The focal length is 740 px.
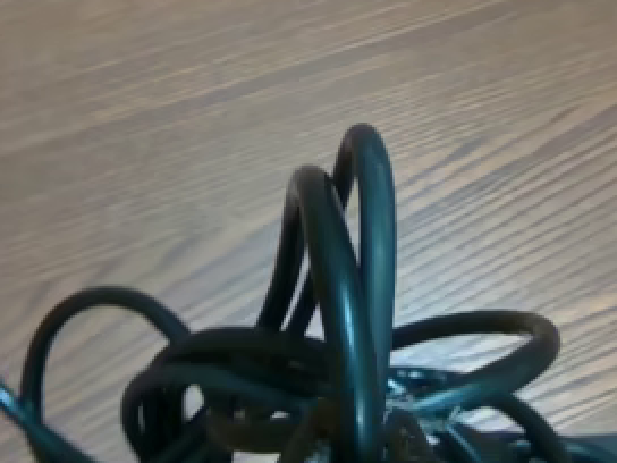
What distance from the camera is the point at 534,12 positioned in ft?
1.66

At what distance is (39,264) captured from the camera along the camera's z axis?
42.4cm

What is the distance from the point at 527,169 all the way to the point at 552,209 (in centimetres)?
3.1

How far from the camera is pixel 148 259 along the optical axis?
0.42 metres

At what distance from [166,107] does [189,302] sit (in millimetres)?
130

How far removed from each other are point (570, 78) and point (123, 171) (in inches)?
11.67

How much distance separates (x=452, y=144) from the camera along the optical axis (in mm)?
459

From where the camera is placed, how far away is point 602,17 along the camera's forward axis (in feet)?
1.66

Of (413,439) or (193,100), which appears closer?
(413,439)

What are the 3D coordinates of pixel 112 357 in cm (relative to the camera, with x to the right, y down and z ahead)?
(-10.2, 6.5, 40.3)

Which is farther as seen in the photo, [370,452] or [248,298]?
[248,298]

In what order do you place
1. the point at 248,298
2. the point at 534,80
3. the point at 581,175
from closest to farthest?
1. the point at 248,298
2. the point at 581,175
3. the point at 534,80

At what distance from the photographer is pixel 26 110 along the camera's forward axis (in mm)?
466

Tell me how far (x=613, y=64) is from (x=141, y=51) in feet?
1.05

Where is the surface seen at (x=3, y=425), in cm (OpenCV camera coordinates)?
(-15.1, 9.6, 38.9)

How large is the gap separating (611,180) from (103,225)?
30.8 centimetres

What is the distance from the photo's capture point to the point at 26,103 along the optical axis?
469 millimetres

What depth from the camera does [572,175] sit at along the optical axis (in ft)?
1.48

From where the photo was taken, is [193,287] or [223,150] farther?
[223,150]

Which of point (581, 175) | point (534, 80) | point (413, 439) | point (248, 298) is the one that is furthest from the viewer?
point (534, 80)

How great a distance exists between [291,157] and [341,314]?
0.37 metres

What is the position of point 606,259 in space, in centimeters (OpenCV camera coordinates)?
(17.7, 1.7, 42.6)

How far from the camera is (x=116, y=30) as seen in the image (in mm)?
492
